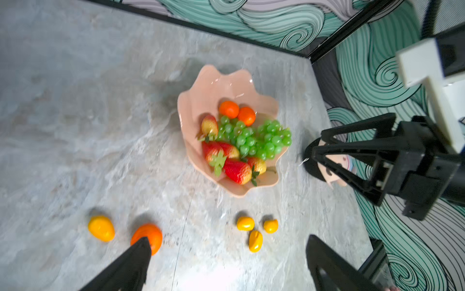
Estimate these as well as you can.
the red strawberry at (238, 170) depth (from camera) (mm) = 303
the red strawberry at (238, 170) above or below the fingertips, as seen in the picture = above
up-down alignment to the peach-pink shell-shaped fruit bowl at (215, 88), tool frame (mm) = 38 up
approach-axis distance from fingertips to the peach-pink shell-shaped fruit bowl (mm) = 304
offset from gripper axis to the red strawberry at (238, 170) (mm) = 17 right and 83 down
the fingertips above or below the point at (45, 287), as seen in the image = above
